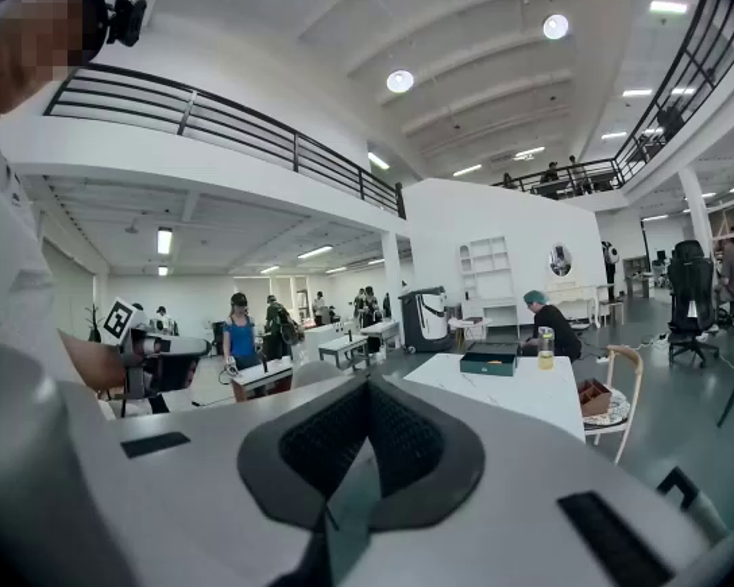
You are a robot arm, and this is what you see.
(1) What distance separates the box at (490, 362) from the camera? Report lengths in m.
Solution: Around 0.782 metres.
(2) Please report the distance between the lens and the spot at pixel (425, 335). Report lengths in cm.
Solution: Around 324.4 centimetres.
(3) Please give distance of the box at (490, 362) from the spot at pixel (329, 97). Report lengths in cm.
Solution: Around 466.2 centimetres.
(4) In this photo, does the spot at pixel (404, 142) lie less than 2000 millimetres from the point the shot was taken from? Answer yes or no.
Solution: No.
